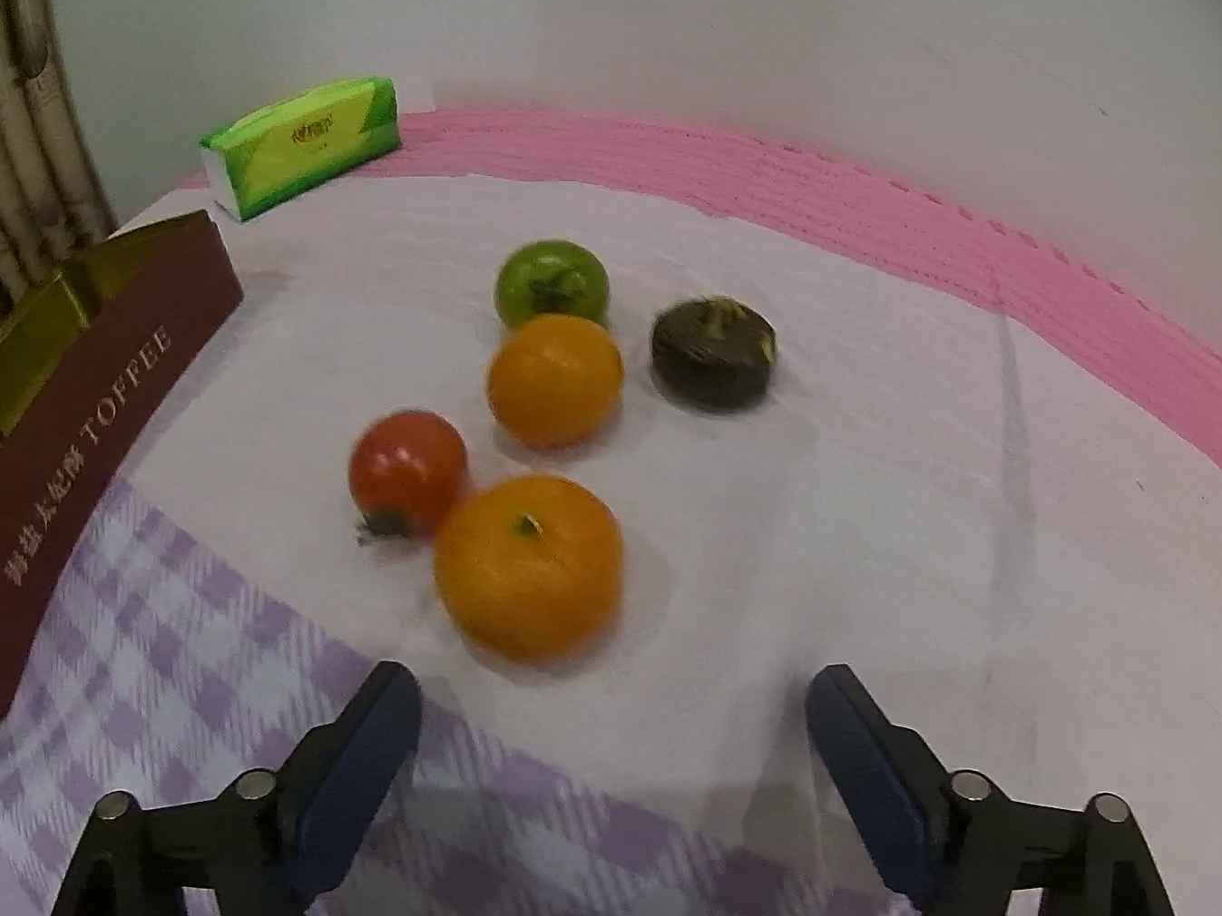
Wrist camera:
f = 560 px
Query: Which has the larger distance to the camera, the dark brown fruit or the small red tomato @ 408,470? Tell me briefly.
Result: The dark brown fruit is the farther one.
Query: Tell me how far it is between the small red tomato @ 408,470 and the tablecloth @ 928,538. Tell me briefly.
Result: approx 140 millimeters
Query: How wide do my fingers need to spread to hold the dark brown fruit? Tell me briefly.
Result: Approximately 38 millimeters.
